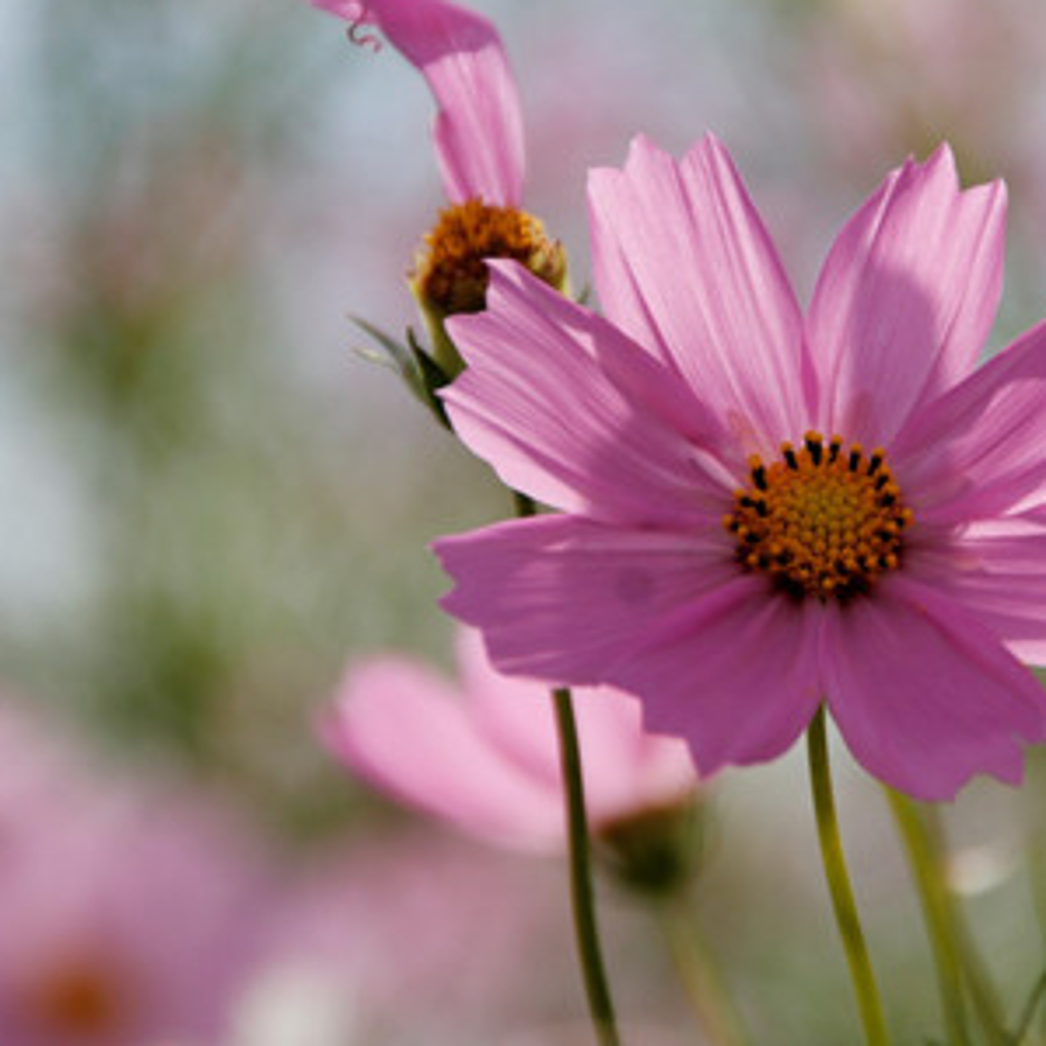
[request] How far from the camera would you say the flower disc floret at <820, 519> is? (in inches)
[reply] 11.9
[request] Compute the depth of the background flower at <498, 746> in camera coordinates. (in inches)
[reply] 13.9
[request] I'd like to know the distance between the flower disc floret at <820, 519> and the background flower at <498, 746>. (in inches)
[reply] 2.6
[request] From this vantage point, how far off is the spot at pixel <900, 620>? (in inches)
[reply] 11.6
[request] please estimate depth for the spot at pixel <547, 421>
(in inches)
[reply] 11.1
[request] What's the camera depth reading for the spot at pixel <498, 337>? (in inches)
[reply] 10.9
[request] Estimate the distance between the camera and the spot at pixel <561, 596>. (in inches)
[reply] 10.8
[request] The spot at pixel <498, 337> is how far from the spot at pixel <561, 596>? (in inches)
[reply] 0.9
